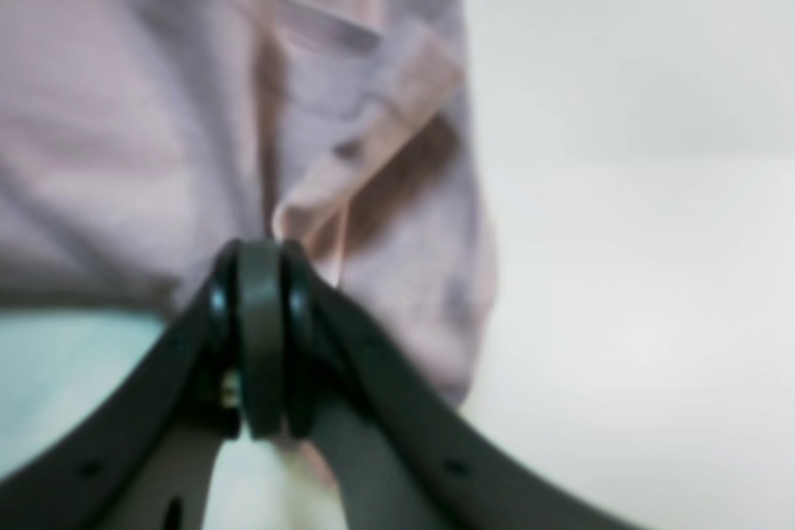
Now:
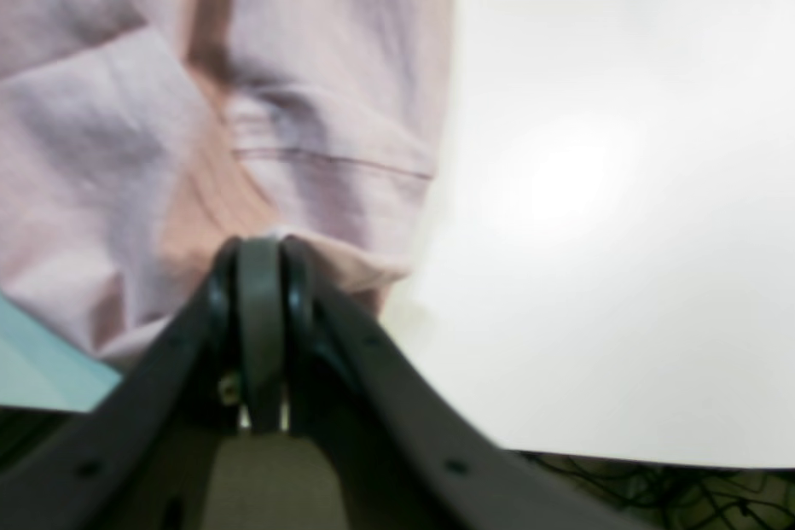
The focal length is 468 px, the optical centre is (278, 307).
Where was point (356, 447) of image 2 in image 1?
on the gripper
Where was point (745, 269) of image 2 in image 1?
out of view
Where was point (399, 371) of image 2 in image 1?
on the gripper
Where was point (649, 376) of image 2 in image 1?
out of view
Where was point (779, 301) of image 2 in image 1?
out of view
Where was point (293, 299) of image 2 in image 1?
on the gripper
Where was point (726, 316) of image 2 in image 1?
out of view
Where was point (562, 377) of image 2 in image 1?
out of view
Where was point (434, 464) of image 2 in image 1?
on the gripper
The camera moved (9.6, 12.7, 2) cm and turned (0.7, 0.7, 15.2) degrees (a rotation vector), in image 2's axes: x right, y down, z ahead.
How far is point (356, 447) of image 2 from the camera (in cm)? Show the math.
Match in image 1: it moves with the camera, so can't triangulate
Depth by eye ~ 7.6 cm
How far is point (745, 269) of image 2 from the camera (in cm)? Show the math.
Match in image 1: out of view, so can't triangulate
Depth by eye ~ 17.6 cm
